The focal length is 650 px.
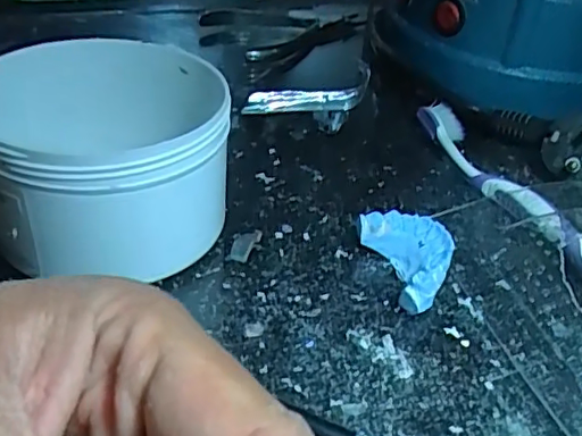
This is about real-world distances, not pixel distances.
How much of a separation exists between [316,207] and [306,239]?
2.5 cm

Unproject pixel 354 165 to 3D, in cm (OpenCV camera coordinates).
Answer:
(3.2, -2.7, 33.2)

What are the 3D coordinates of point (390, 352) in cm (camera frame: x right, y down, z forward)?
(3.5, 4.8, 23.0)

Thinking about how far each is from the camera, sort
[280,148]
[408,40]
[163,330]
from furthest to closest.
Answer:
[408,40]
[280,148]
[163,330]

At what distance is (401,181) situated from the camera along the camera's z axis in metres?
0.322

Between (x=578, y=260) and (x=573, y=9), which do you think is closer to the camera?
(x=578, y=260)

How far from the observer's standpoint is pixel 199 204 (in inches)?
9.69

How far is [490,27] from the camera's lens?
0.356m

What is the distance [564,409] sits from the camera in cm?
21.3

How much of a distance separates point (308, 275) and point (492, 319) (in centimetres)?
7.4

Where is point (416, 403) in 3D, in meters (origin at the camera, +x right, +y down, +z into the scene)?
(0.042, 0.062, 0.214)

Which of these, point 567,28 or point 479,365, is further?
point 567,28

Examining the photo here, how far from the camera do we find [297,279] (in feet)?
0.843

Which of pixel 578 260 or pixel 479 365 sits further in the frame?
pixel 578 260

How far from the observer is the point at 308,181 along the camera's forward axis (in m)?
0.314

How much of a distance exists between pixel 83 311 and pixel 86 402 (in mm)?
16

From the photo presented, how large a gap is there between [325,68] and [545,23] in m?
0.170

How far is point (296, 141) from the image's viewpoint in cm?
34.4

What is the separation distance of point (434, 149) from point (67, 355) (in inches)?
10.42

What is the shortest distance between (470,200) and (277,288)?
109 mm

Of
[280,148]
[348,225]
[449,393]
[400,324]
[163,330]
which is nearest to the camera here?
[163,330]

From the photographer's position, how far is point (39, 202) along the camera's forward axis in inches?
8.63

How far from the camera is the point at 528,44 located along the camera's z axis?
13.87 inches
